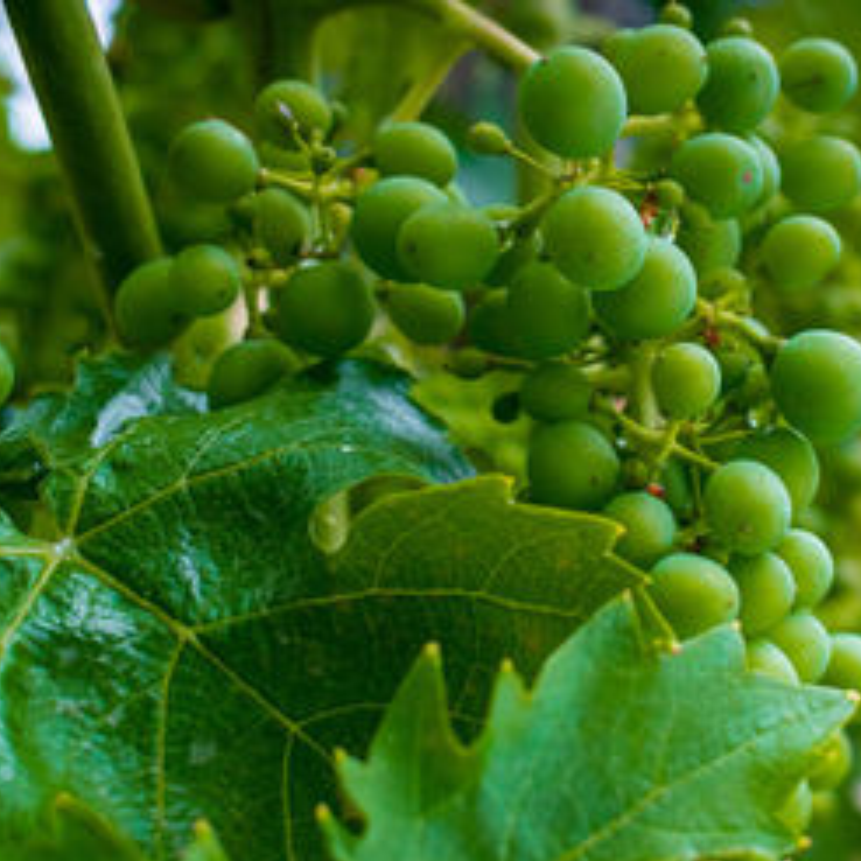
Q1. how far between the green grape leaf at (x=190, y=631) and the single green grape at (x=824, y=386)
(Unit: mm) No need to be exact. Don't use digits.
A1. seventy-one millimetres

